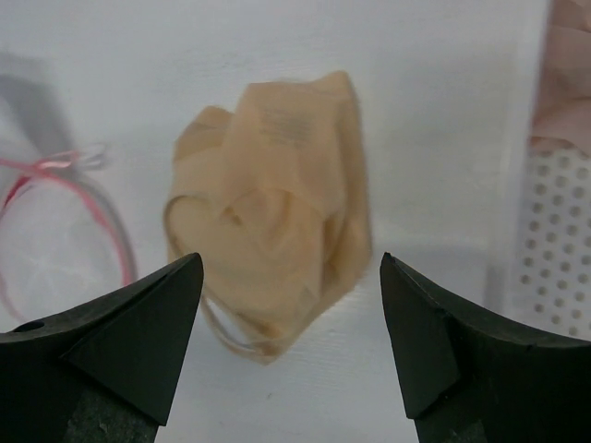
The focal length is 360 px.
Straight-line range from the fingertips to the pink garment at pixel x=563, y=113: 199 mm.
